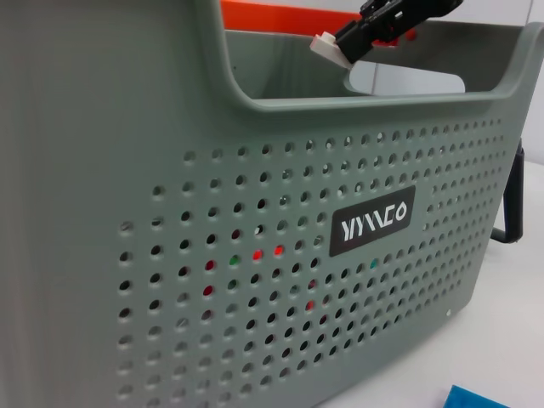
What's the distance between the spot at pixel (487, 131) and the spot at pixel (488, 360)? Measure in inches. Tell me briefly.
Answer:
Straight line: 5.5 inches.
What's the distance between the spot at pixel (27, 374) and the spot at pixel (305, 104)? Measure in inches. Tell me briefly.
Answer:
Straight line: 4.8 inches.
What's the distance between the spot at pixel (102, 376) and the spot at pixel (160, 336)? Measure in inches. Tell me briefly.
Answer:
Straight line: 0.9 inches.
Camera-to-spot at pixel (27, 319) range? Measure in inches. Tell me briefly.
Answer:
5.9 inches or so.
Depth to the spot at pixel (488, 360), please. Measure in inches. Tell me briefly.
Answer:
The depth is 12.5 inches.
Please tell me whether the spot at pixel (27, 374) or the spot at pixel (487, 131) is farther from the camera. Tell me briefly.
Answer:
The spot at pixel (487, 131) is the farther one.
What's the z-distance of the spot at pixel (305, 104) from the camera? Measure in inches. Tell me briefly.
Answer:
6.8 inches from the camera.
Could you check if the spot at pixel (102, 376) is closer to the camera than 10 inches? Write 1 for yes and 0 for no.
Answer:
1
